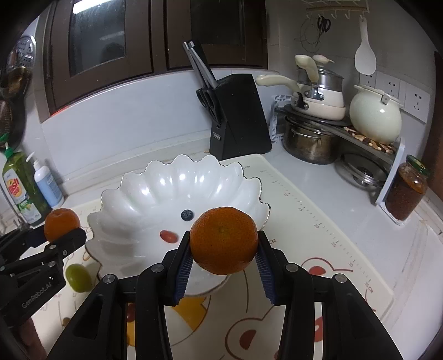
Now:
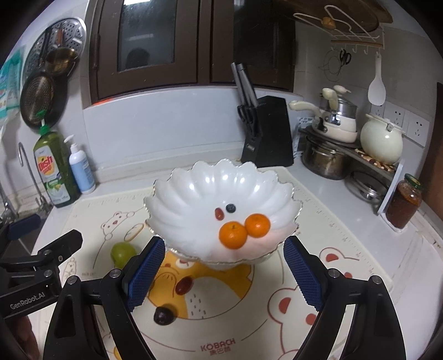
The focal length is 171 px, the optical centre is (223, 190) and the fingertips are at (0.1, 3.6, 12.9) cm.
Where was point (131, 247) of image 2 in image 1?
[83, 270]
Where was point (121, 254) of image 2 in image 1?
[72, 278]
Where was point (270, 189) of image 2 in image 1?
[235, 187]
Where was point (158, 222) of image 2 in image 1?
[102, 241]
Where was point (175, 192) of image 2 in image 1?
[126, 201]
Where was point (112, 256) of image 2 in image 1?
[67, 279]
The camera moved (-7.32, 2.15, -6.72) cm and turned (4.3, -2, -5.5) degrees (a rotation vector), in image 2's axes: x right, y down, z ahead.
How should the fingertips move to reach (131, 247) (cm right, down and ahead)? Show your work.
In image 1: (83, 270)
Lens distortion: too large to triangulate
Depth by eye ≈ 23.5 cm
Right of the camera ≈ -14.9 cm
Down from the camera ≈ 9.2 cm
Offset = (right, down, depth) - fingertips = (-14.9, 9.2, 23.5) - (0.1, 3.6, 12.9) = (-15.0, 5.6, 10.6) cm
Between the fingers? no
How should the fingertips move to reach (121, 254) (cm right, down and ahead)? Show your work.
In image 1: (72, 278)
Lens distortion: too large to triangulate
Depth by eye ≈ 21.8 cm
Right of the camera ≈ -15.8 cm
Down from the camera ≈ 10.0 cm
Offset = (right, down, depth) - fingertips = (-15.8, 10.0, 21.8) - (0.1, 3.6, 12.9) = (-15.9, 6.4, 8.9) cm
Between the fingers? no
